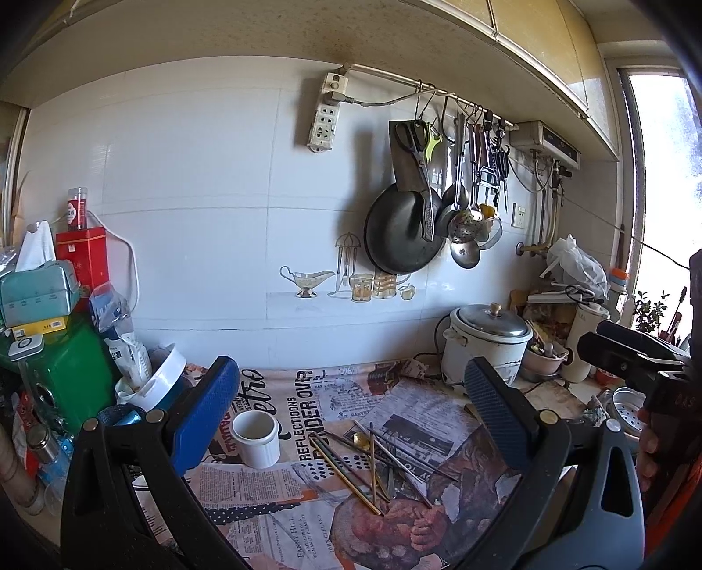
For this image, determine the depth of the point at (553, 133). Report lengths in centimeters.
Roughly 60.7 cm from the viewpoint.
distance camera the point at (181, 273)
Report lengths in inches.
Somewhere near 20.9 in.
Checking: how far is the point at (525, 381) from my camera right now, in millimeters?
It's 702 mm away.
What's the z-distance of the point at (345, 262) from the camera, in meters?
Somewhere near 0.657 m.
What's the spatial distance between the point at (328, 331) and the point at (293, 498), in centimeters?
42.5 cm
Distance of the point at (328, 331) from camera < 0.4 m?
no
